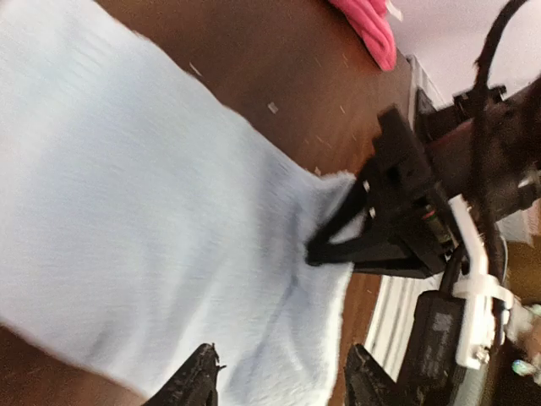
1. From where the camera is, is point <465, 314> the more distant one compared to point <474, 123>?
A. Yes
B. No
B. No
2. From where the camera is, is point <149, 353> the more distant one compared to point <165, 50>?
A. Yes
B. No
B. No
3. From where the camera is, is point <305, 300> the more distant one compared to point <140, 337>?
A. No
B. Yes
B. Yes
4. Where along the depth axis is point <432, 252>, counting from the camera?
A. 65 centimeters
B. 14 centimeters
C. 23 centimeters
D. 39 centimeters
B. 14 centimeters
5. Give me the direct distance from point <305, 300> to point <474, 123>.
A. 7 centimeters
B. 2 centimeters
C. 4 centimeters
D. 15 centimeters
D. 15 centimeters
